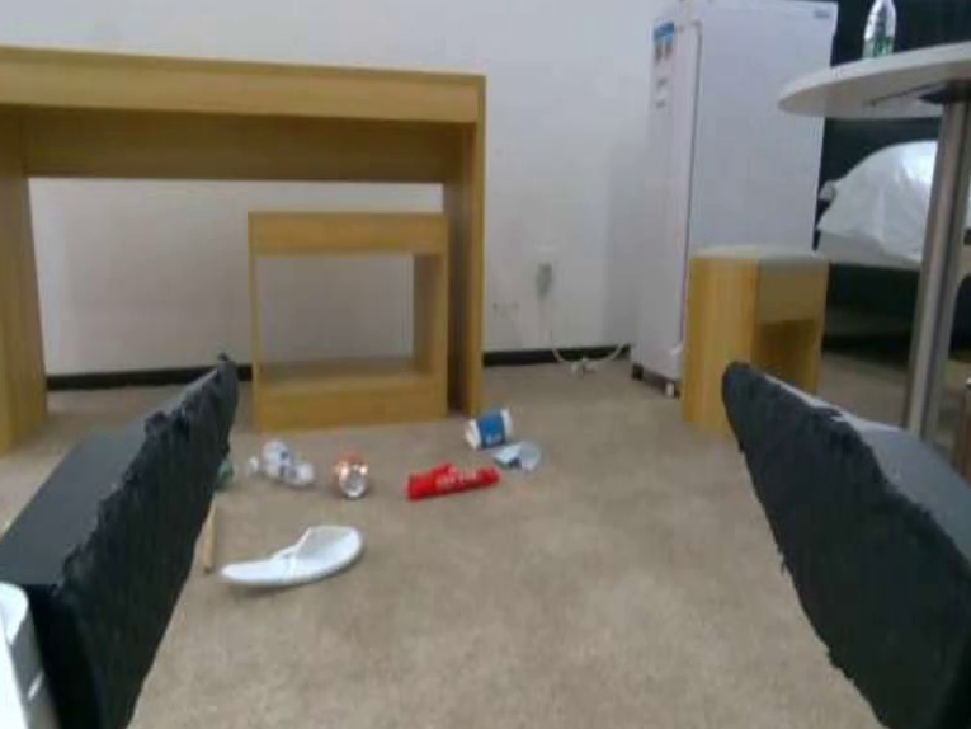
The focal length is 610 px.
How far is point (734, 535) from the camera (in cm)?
123.1
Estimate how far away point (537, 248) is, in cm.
252.3
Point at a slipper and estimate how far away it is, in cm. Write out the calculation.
Position in the image: (326, 548)
Opposite edges: (245, 585), (359, 534)
Size in pixels = √((359 - 245)² + (585 - 534)²) = 125 px
Real size ≈ 21.8 cm
Distance from the camera = focal length × real size / size in pixels = 610 × 21.8 / 125 = 106.4 cm
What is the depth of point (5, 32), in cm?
195.4
